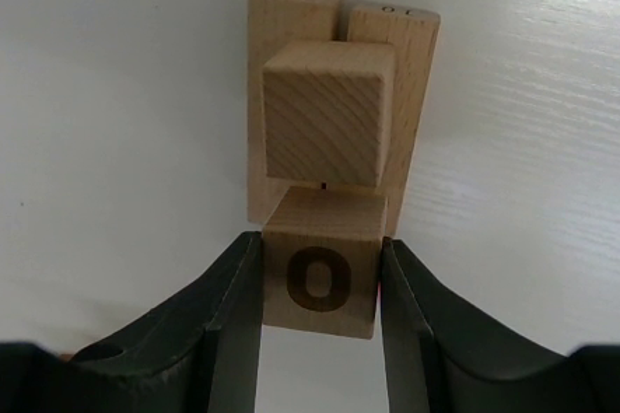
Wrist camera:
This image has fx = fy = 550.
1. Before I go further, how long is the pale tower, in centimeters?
9.2 centimetres
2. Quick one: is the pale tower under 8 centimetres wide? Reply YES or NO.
YES
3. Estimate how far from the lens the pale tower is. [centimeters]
13.0 centimetres
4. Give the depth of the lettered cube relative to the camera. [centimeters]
13.6 centimetres
